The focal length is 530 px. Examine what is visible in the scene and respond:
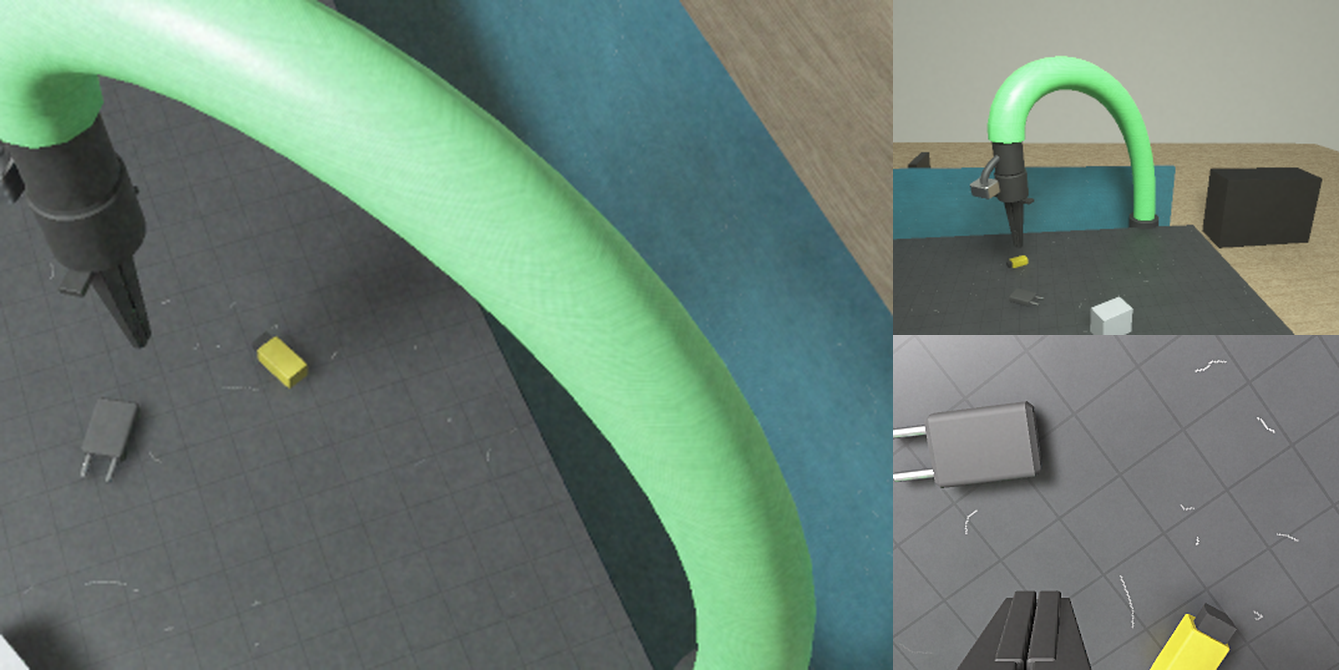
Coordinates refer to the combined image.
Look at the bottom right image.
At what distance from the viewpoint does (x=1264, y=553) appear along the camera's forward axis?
0.25 metres

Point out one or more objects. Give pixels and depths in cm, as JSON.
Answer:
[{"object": "plug", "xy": [977, 445], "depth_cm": 21.3}]

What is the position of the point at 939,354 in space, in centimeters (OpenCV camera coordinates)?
(-7.5, -6.3, 21.5)

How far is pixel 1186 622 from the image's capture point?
25.0 cm

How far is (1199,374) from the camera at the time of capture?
0.737ft

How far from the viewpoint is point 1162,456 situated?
23.4cm

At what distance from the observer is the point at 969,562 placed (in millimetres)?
242

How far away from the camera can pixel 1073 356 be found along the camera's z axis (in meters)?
0.22

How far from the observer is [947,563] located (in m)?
0.24

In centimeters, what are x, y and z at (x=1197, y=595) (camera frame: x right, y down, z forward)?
(3.7, 4.3, 25.4)

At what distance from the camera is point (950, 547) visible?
0.24 m
